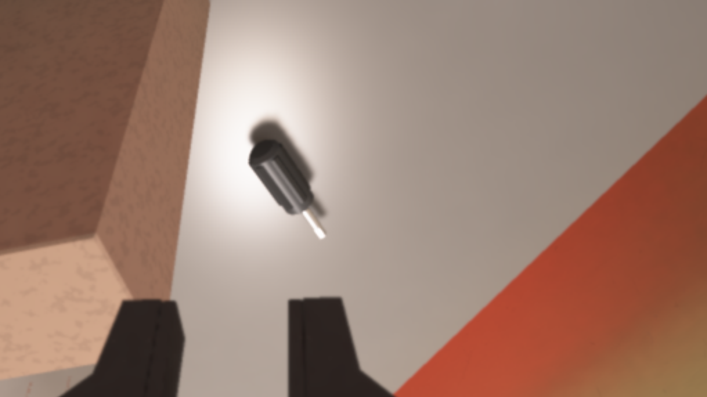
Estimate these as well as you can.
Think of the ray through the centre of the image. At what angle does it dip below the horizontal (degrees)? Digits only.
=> 49
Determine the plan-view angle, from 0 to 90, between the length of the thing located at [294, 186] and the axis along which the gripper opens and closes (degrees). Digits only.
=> 62
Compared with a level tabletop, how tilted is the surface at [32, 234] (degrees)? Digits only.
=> 90
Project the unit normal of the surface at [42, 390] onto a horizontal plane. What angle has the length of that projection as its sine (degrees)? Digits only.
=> 90
